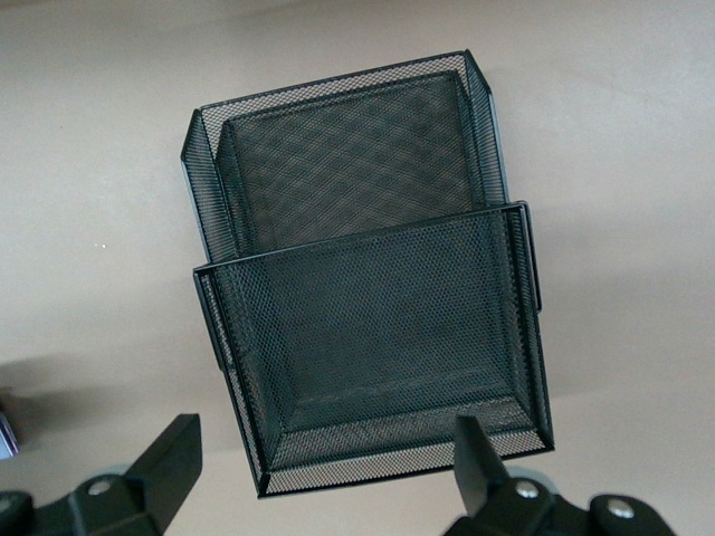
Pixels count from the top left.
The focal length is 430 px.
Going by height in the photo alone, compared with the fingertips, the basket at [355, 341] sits higher.
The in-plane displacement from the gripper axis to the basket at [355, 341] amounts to 9 millimetres right and 57 millimetres down.
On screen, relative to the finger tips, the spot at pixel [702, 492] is lower.
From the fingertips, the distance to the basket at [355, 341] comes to 321 millimetres.
